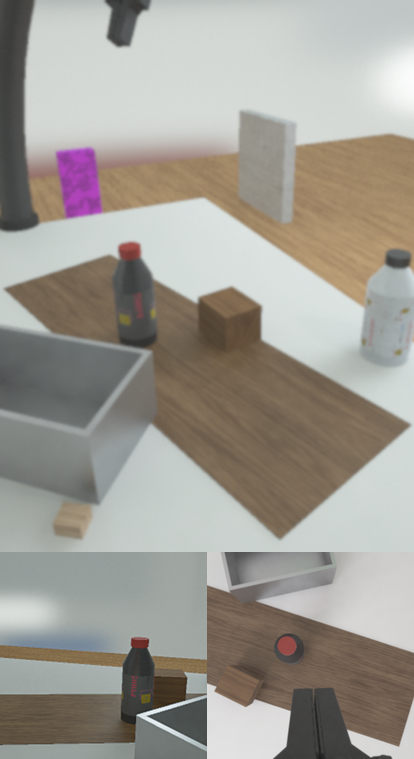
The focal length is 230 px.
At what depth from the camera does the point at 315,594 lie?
1.705 feet

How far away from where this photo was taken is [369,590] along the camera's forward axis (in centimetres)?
52.1

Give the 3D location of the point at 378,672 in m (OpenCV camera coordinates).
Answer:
(0.153, 0.038, 0.507)

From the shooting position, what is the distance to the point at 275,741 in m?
0.496

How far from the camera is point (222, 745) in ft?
1.620

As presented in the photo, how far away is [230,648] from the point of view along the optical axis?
508 mm

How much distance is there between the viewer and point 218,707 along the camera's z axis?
50.0cm

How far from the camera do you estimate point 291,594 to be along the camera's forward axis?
51.9cm

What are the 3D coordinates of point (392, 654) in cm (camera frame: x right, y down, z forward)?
(18.6, -0.3, 51.0)

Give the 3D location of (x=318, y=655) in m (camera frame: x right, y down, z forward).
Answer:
(0.019, 0.000, 0.509)

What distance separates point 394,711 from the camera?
1.646 ft

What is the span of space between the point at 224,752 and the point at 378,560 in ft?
1.834

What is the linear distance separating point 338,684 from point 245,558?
35.8cm

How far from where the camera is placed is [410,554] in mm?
528
